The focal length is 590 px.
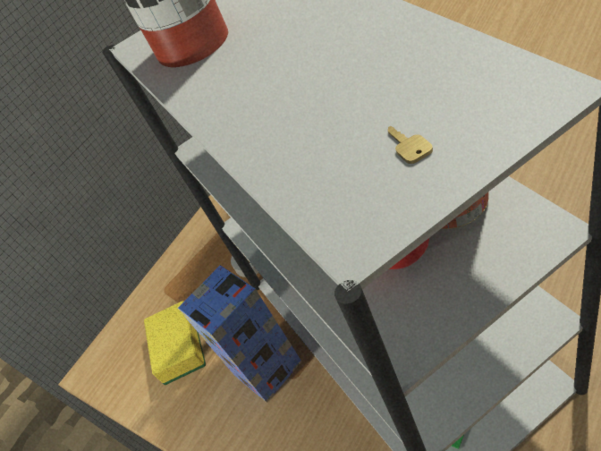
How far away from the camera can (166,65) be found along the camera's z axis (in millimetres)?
566

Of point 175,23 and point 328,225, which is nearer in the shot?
point 328,225

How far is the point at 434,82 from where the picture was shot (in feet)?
1.413

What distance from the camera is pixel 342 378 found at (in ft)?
2.603

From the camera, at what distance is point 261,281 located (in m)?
0.947

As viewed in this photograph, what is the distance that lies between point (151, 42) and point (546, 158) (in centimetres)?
66.9

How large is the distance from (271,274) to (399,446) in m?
0.263

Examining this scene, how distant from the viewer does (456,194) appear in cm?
35.5

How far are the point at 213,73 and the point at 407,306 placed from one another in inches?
10.60

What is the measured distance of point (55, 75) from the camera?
1058mm

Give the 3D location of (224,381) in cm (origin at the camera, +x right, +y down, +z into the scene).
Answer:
(-11.0, 22.7, 85.6)

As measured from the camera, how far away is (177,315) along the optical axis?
913 mm

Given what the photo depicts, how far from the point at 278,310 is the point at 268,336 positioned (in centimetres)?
14.3

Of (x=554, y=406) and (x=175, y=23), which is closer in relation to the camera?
(x=175, y=23)

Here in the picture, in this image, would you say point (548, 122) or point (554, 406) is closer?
point (548, 122)

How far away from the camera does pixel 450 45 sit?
454 mm

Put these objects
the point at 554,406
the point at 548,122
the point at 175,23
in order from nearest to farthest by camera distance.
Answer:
the point at 548,122, the point at 175,23, the point at 554,406

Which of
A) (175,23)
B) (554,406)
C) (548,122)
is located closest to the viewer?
(548,122)

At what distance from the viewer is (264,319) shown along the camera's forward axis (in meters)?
0.738

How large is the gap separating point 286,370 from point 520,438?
0.313 m

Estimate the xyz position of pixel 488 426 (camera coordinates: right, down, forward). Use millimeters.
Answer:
(225, 240, 695)

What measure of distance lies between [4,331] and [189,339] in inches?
17.27

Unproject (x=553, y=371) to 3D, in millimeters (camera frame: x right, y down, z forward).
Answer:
(311, 180, 713)
